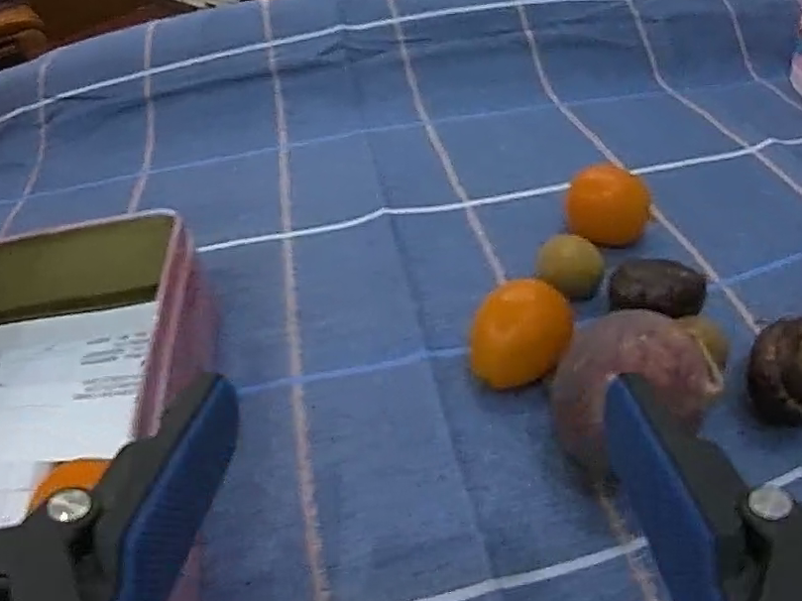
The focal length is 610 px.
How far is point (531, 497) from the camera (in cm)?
16.9
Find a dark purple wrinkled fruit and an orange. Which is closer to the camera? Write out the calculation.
Dark purple wrinkled fruit: at (795, 359), depth ~ 17.3 cm
Orange: at (520, 336), depth ~ 19.7 cm
Comparison: 17.3 < 19.7
Answer: dark purple wrinkled fruit
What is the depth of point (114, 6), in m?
3.82
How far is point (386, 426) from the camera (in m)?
0.20
